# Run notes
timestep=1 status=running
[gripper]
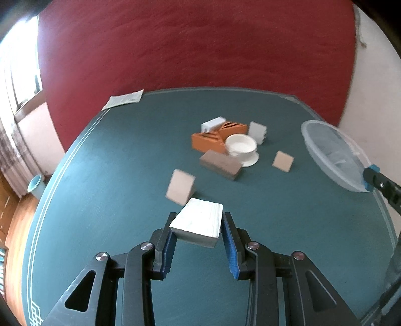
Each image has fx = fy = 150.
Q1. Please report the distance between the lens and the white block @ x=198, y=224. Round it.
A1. Looking through the camera, the white block @ x=198, y=224 is about 10 cm away.

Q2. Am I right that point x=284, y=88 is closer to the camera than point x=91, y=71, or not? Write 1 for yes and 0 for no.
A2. 0

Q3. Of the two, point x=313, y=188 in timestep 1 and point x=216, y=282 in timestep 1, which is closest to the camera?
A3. Comparing point x=313, y=188 in timestep 1 with point x=216, y=282 in timestep 1, the nearer to the camera is point x=216, y=282 in timestep 1.

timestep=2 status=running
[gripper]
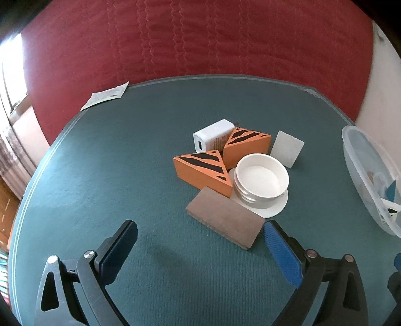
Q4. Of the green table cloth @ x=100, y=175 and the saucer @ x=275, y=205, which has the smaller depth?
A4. Out of the green table cloth @ x=100, y=175 and the saucer @ x=275, y=205, closest to the camera is the saucer.

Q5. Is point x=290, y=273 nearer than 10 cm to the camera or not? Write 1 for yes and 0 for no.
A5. 1

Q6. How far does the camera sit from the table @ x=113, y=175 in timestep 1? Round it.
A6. The range from the camera to the table @ x=113, y=175 in timestep 1 is 23 cm.

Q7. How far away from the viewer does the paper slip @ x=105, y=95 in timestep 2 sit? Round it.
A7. The picture puts the paper slip @ x=105, y=95 in timestep 2 at a depth of 35 cm.

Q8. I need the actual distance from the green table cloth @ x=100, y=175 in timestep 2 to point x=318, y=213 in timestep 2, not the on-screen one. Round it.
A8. The Euclidean distance from the green table cloth @ x=100, y=175 in timestep 2 to point x=318, y=213 in timestep 2 measures 26 cm.

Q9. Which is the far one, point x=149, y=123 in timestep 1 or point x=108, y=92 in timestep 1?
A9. Out of point x=149, y=123 in timestep 1 and point x=108, y=92 in timestep 1, the one further from the camera is point x=108, y=92 in timestep 1.

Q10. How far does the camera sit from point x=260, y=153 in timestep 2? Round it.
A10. Measured from the camera, point x=260, y=153 in timestep 2 is 16 cm away.

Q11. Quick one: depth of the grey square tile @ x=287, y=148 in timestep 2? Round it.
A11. The camera's distance to the grey square tile @ x=287, y=148 in timestep 2 comes out to 15 cm.

